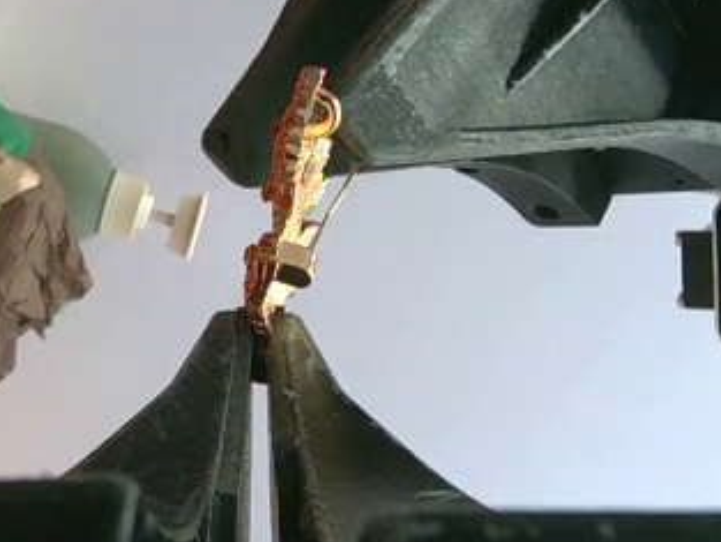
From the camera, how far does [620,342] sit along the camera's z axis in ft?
2.424

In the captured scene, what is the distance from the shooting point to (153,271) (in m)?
0.701

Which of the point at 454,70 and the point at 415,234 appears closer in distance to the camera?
the point at 454,70

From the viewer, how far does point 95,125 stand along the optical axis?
0.682 meters

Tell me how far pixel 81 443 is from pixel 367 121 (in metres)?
0.632

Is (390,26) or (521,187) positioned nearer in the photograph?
(390,26)

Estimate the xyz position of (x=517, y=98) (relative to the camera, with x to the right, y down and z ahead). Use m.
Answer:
(0.026, -0.029, 0.156)

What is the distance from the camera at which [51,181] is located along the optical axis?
0.513 m

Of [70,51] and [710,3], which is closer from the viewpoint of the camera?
[710,3]

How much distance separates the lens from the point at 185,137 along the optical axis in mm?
693

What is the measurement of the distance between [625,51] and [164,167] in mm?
560

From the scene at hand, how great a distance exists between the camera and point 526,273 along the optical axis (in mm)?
725

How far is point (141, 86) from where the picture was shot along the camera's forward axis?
2.248ft

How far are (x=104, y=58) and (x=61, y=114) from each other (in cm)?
5.5

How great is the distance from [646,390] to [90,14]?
52.5 centimetres

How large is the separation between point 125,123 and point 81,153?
88mm

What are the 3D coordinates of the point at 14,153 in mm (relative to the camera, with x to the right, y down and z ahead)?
(-194, -66, 490)

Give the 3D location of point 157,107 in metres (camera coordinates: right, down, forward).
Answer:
(-0.158, -0.127, 0.688)

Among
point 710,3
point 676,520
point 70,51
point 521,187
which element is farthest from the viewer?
point 70,51

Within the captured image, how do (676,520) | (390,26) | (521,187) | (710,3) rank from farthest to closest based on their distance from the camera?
(521,187) → (710,3) → (390,26) → (676,520)

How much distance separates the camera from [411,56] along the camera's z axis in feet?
0.462

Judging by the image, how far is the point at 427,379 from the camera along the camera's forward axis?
72.5cm
